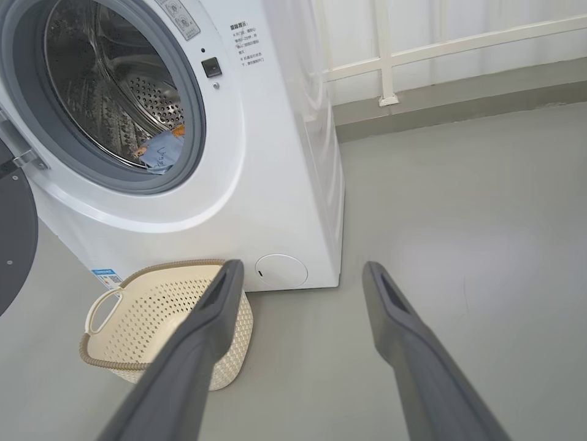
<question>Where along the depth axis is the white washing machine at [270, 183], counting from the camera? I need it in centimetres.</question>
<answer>Roughly 45.8 cm from the viewpoint.</answer>
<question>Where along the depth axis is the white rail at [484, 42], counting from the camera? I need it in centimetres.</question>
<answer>Its depth is about 98.5 cm.</answer>
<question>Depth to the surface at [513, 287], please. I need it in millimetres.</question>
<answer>About 501 mm.</answer>
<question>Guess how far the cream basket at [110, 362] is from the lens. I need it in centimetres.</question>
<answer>45.1 cm, roughly.</answer>
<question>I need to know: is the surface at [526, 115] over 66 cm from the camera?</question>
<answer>Yes</answer>
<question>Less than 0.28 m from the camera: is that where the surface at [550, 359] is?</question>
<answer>No</answer>
